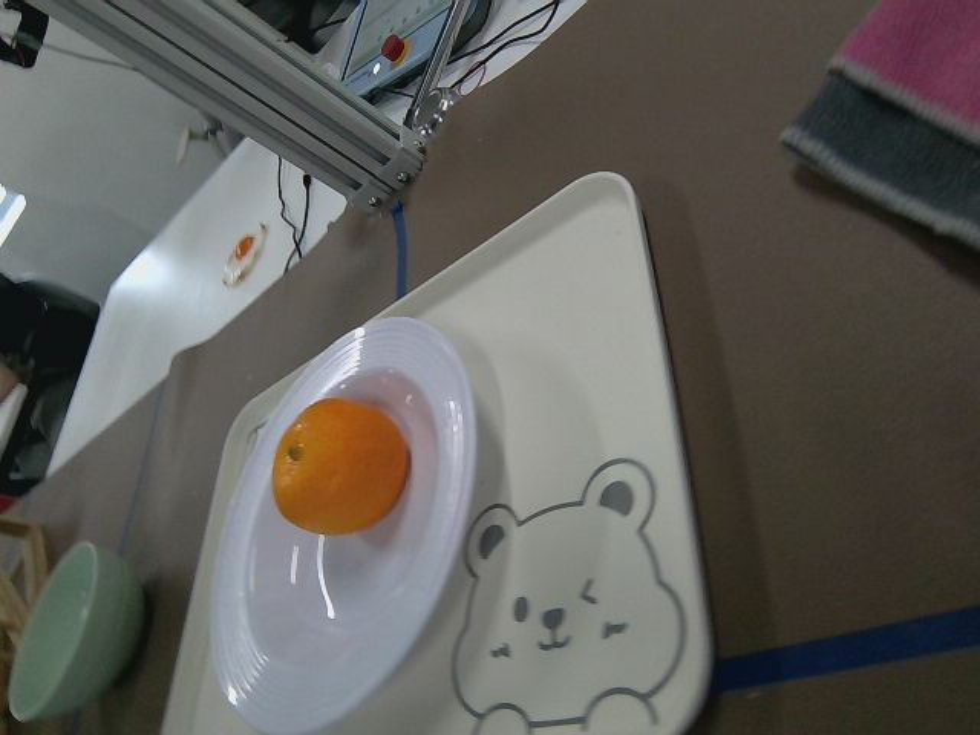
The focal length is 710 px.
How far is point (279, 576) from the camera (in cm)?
36.7
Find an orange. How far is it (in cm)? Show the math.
Location: (342, 455)
Endpoints: (322, 533), (358, 403)
Size in pixels = sqrt((358 - 322)^2 + (533 - 403)^2) = 135 px
Actual size ≈ 6.4 cm
Distance = focal length * actual size / size in pixels = 710 * 6.4 / 135 = 33.7 cm
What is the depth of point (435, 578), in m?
0.300
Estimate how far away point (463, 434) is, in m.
0.329
